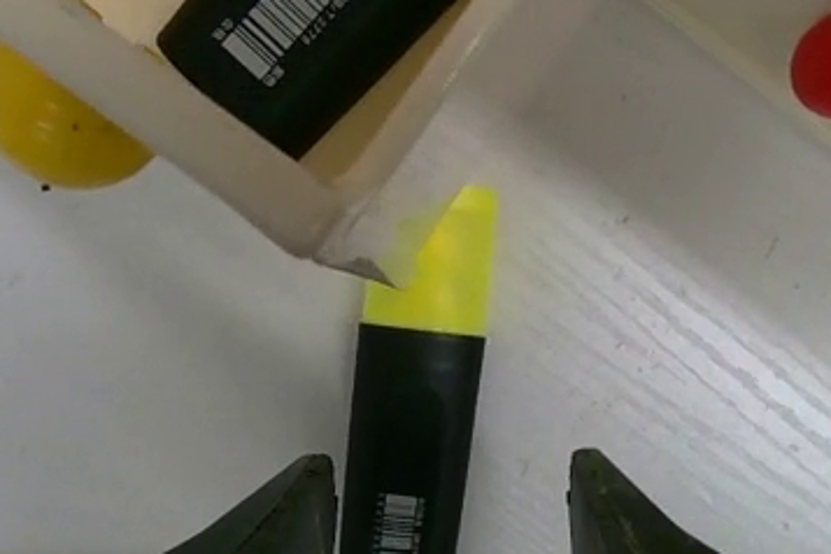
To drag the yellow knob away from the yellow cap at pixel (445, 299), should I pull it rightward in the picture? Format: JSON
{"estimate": "no"}
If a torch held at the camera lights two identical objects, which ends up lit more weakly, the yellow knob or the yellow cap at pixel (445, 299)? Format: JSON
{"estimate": "the yellow cap"}
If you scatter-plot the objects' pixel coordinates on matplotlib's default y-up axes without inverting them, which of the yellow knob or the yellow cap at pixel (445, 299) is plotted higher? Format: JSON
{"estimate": "the yellow cap"}
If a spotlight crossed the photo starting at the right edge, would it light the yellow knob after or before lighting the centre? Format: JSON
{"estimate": "after"}
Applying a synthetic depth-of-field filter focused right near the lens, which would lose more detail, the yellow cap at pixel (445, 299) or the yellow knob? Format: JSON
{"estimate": "the yellow cap"}
